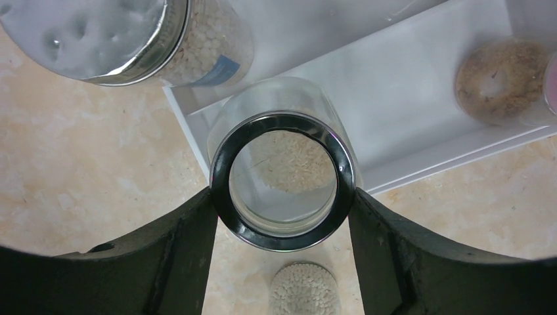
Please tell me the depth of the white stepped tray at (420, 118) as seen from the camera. approximately 23 cm
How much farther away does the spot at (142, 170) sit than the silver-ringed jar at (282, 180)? approximately 12 cm
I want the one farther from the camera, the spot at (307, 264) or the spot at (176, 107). the spot at (307, 264)
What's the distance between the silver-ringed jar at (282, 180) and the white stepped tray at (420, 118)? approximately 15 cm
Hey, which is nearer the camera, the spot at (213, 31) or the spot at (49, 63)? the spot at (49, 63)
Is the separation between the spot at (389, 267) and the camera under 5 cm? no
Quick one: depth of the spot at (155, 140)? approximately 25 cm
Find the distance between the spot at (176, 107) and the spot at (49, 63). approximately 12 cm
